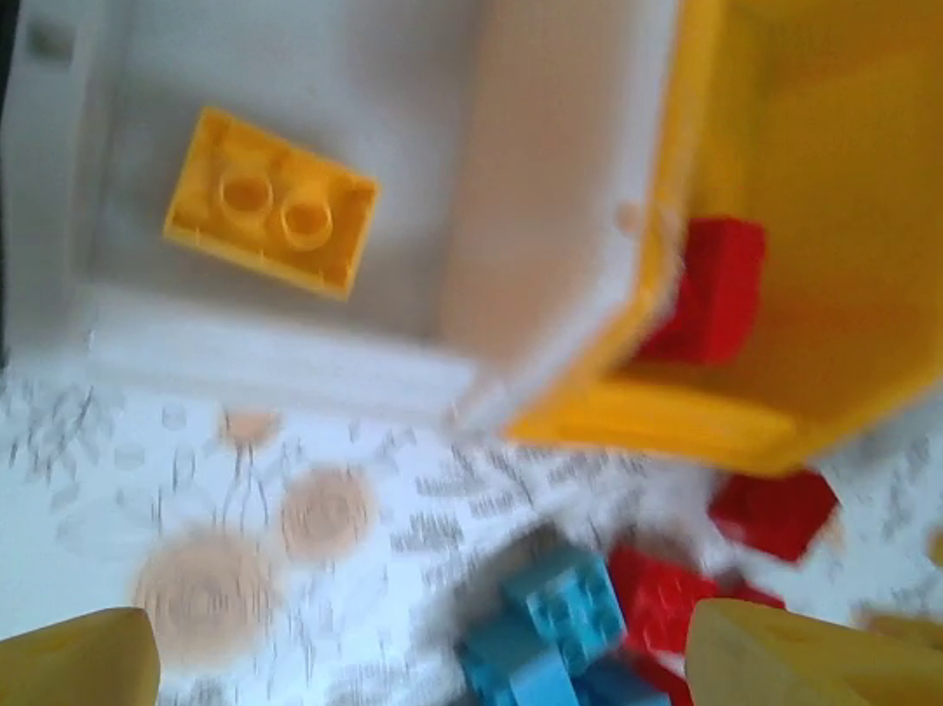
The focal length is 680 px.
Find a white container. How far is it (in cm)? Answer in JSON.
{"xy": [542, 229], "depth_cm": 16.3}
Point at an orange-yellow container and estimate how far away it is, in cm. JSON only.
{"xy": [821, 176], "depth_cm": 23.0}
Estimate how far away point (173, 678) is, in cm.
19.4
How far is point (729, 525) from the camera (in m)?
0.26
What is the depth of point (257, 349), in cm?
15.3
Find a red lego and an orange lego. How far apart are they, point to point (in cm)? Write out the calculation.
Red lego: pixel (712, 290), depth ≈ 21.5 cm
Orange lego: pixel (272, 225), depth ≈ 17.4 cm
Offset in the image plane ≈ 13.2 cm
Depth offset = 21.5 − 17.4 = 4.1 cm
Distance = √(offset in the image plane² + depth offset²) = √(13.2² + 4.1²) = 13.8 cm
